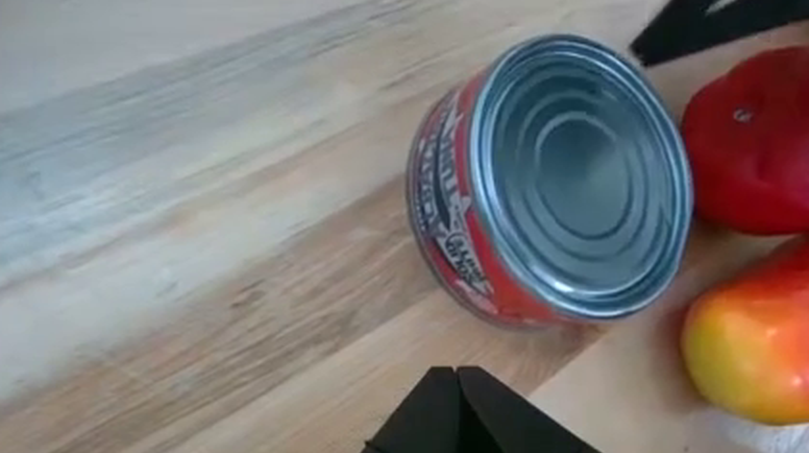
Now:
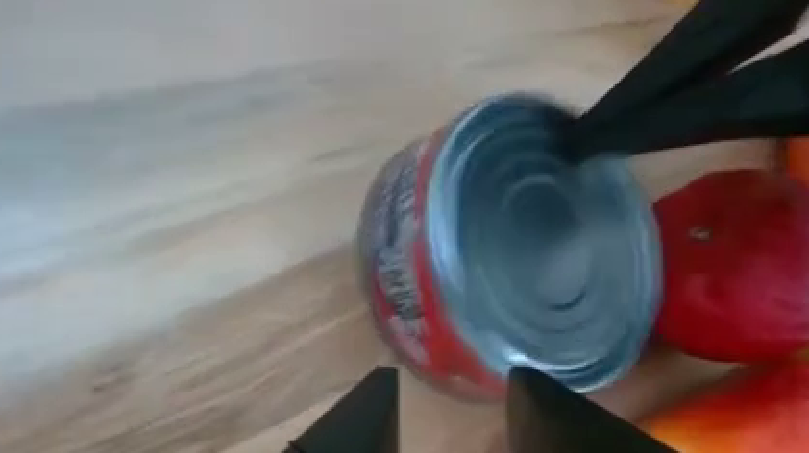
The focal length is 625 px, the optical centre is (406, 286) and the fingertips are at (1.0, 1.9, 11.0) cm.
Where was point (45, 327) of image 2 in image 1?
[187, 259]
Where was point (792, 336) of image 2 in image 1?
out of view
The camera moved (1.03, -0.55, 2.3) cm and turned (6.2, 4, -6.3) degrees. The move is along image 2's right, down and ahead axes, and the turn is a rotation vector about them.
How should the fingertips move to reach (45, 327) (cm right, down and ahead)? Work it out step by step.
Same point in image 1: (187, 259)
Lens distortion: small
With the camera's turn undone = (187, 259) rotated by (-6.2, -4, 6.3) degrees = (138, 300)
Parallax in x = 138 − 45 = 93 px
Pixels from centre = 138 − 406 = -268 px
Depth = (focal length × move right − pixels from centre × move ahead) / parallax = (625 × 1.03 − (-268) × 2.3) / 93 = (643.75 − (-616.4)) / 93 = 1260.15 / 93 = 13.6 cm
Right of the camera = (x − centre x) × depth / focal length = (45 − 406) × 13.6 / 625 = -7.9 cm
Down from the camera = (y − centre y) × depth / focal length = (327 − 286) × 13.6 / 625 = 0.9 cm
From the fingertips = (right, down, depth) − fingertips = (-7.9, 0.9, 13.6) − (1.0, 1.9, 11.0) = (-8.9, -1.0, 2.6) cm
Between the fingers? no
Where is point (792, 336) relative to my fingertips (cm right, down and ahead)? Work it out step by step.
Same point in image 1: out of view, so can't triangulate
Depth ≈ 19.0 cm
Right of the camera ≈ 11.9 cm
Down from the camera ≈ 1.6 cm
From the fingertips = (right, down, depth) − fingertips = (11.9, 1.6, 19.0) − (1.0, 1.9, 11.0) = (10.9, -0.3, 8.0) cm
Between the fingers? no
